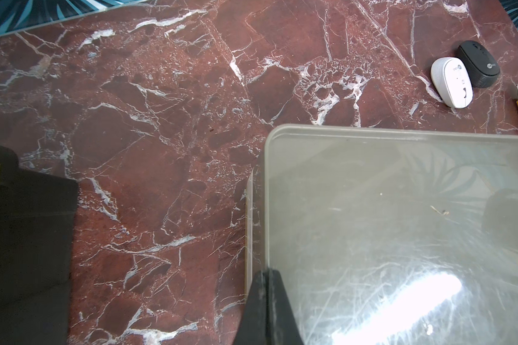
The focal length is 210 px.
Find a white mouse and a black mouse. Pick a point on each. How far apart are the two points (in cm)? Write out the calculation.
White mouse: at (452, 82), depth: about 37.9 cm
Black mouse: at (478, 64), depth: about 39.7 cm
Difference across the image: about 7.9 cm
Depth difference = 39.7 - 37.9 = 1.8 cm
Straight-line distance = sqrt(difference across the image^2 + depth difference^2) = sqrt(7.9^2 + 1.8^2) = 8.1 cm
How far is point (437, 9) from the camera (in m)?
0.445
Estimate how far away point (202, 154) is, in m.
0.314
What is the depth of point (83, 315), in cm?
25.6
